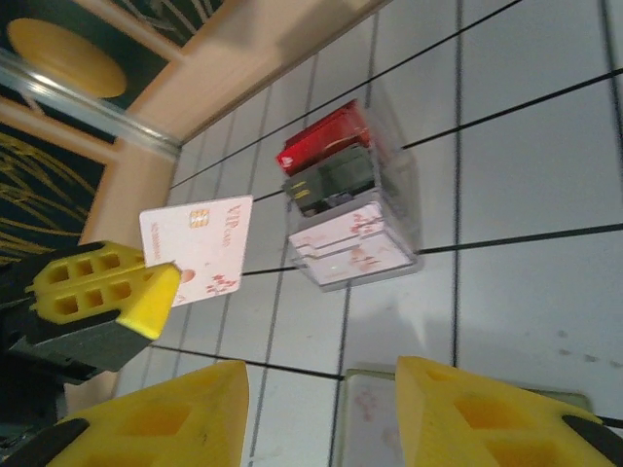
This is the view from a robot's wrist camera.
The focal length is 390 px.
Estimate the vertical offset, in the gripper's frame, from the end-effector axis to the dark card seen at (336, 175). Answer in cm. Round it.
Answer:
The TCP, moving up or down in the gripper frame to center on the dark card seen at (336, 175), needs to go 2 cm down.
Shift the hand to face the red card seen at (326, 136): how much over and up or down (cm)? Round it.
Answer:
Slide 1 cm to the right and 1 cm up.
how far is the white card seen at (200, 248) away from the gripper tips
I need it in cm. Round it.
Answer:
Estimated at 13 cm.
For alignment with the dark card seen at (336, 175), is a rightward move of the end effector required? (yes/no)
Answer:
Yes.
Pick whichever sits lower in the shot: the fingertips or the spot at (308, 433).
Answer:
The spot at (308, 433) is lower in the shot.
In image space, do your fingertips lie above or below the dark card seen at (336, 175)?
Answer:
The fingertips appear below the dark card seen at (336, 175) in the shot.
